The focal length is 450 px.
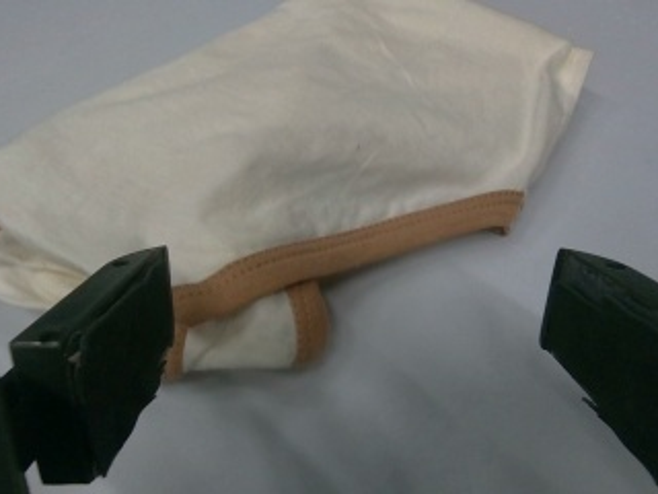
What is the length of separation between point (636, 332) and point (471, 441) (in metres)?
0.062

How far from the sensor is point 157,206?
11.5cm

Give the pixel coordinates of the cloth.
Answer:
(288, 175)

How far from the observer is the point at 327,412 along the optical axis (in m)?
0.125

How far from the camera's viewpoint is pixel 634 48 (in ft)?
0.758

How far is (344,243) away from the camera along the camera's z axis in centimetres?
13.7

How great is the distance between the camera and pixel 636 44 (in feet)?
0.764

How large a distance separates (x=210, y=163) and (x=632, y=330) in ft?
0.335

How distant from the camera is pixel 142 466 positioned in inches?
4.57

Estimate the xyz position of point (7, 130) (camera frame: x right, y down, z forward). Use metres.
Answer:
(-0.145, -0.052, 0.194)

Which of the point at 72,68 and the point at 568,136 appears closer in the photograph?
the point at 568,136

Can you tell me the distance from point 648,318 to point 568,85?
143 mm

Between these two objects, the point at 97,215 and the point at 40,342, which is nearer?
the point at 40,342

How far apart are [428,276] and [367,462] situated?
0.062 metres

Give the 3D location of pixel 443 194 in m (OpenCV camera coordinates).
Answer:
(0.039, -0.018, 0.156)

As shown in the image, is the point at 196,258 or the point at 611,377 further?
the point at 196,258

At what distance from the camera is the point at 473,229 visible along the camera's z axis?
0.153 meters

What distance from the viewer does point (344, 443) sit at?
0.120 meters
